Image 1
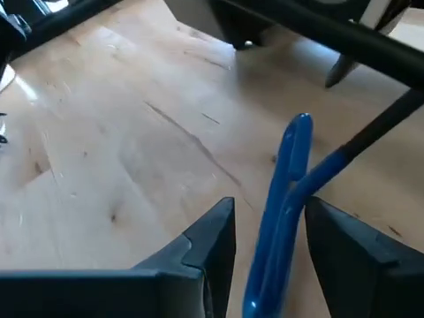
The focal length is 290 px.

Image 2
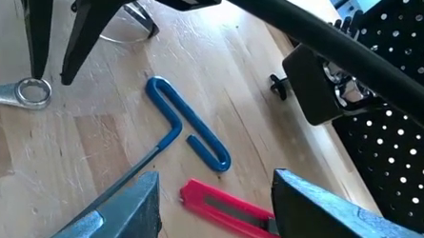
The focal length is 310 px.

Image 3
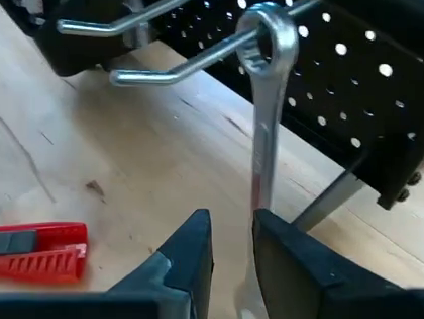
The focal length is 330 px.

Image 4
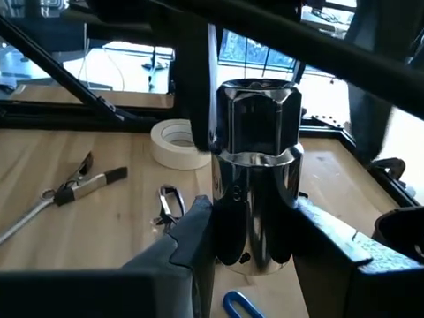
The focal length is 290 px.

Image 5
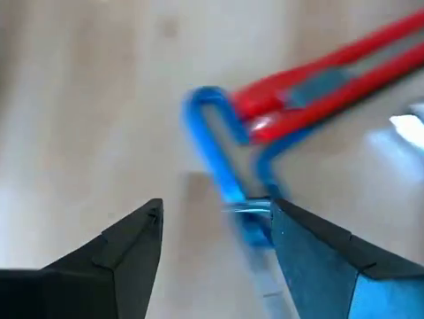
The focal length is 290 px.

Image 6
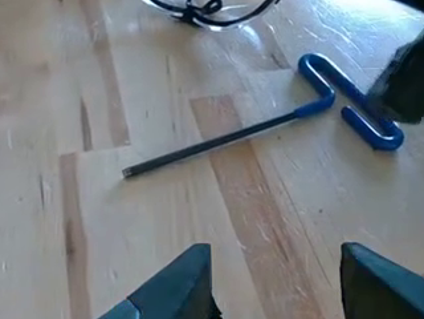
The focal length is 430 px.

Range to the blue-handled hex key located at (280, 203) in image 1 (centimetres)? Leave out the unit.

12.2

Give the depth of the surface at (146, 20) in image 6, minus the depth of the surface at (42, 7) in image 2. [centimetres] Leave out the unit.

20.1

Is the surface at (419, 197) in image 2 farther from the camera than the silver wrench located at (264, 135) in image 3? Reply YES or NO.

YES

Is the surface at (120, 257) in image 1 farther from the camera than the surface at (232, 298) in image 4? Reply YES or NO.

NO

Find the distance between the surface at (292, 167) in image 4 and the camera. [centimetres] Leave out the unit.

8.2

